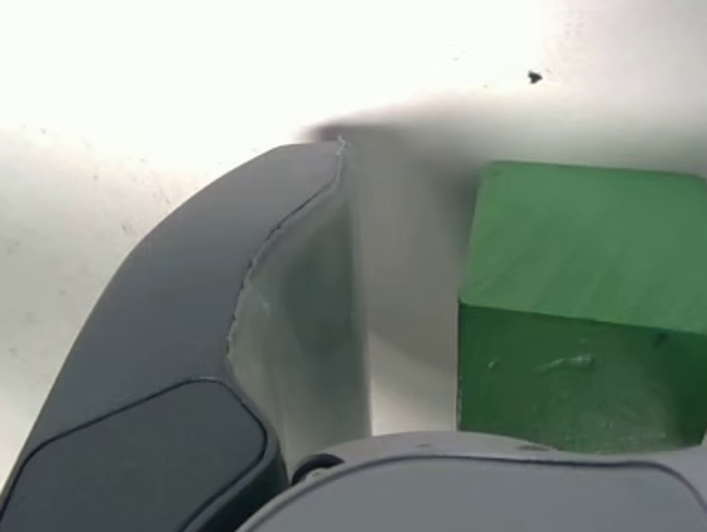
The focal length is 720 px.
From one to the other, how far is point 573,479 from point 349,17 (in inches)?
3.60

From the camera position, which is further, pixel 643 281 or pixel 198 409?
pixel 643 281

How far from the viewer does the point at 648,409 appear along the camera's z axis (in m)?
0.111

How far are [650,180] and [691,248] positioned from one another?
19mm

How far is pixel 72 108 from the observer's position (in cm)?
15.5

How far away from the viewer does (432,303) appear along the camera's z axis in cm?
16.8

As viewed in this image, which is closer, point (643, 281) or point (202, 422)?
point (202, 422)

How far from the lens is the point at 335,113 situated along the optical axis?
0.456ft

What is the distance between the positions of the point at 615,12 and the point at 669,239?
0.037 metres

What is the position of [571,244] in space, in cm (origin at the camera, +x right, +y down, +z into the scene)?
(3.5, -0.4, 11.6)

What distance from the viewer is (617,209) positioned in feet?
0.397

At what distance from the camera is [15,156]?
0.170 m

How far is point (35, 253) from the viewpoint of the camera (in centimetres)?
19.3

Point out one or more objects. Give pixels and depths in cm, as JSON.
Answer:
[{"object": "green cube", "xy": [600, 300], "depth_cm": 10.7}]

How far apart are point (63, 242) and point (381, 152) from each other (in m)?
0.094

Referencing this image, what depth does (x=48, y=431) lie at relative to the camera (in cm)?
7.3

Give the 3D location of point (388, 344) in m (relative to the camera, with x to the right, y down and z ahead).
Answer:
(0.009, 0.019, 0.181)

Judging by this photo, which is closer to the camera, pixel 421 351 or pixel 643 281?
pixel 643 281
